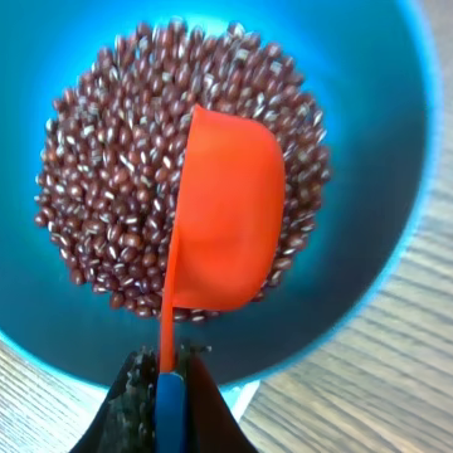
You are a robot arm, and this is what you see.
The forward offset of the blue bowl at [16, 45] from the gripper's fingertips along the gripper's axis is 108mm.
The side offset from the fingertips to the orange scoop works out to 14mm right.
The axial distance from the jaws to the orange scoop is 28mm.
Relative to the end effector, the blue bowl falls on the left.
